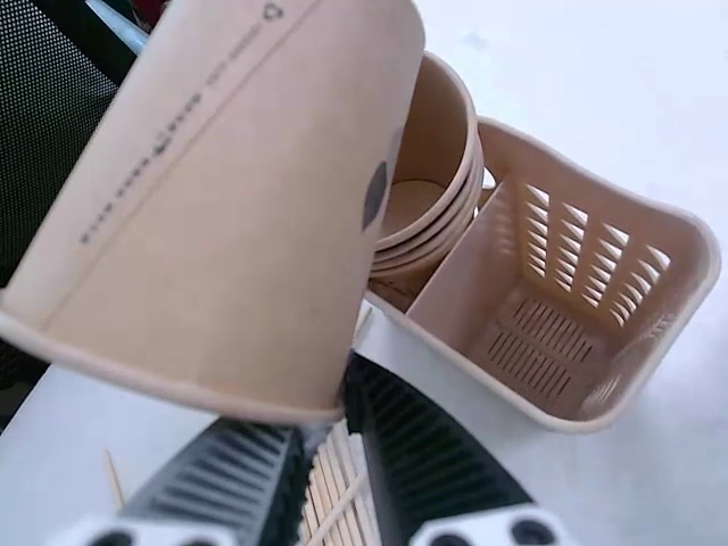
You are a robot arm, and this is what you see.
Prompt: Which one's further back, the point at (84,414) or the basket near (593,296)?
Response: The point at (84,414)

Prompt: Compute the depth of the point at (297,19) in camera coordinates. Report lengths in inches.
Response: 5.4 in

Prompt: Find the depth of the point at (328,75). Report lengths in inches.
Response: 5.6 in

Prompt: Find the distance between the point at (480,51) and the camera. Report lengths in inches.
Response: 13.4 in

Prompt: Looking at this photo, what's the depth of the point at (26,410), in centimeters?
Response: 38.2 cm

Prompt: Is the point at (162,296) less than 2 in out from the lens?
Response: No

